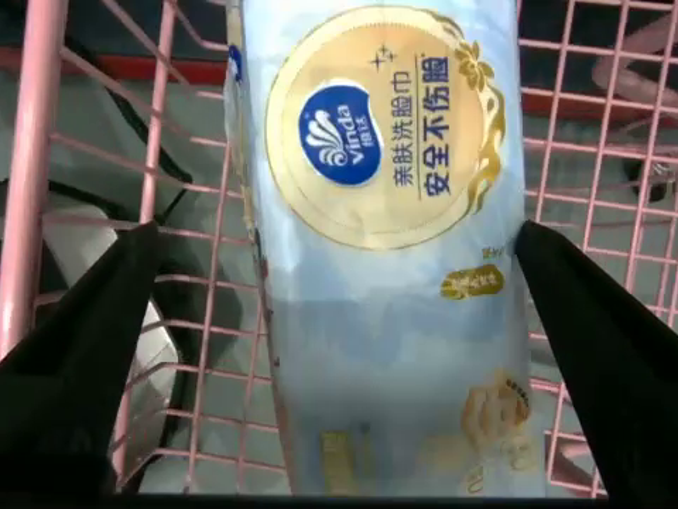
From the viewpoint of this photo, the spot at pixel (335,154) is 12 cm away.
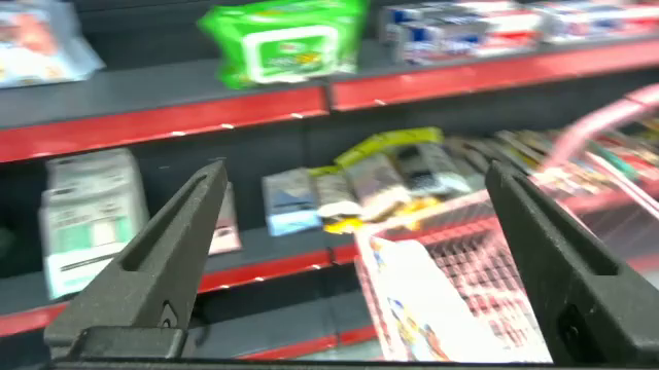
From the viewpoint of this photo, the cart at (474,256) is 74 cm away.
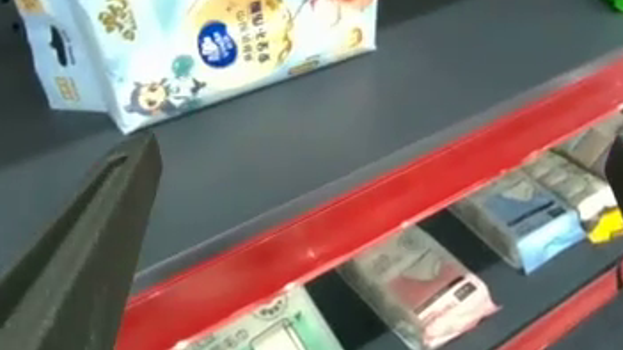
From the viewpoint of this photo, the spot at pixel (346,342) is 76 cm away.
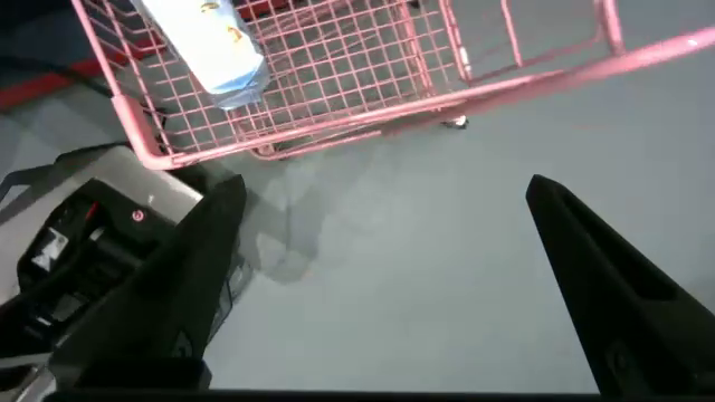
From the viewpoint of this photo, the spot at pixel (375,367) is 123 cm away.
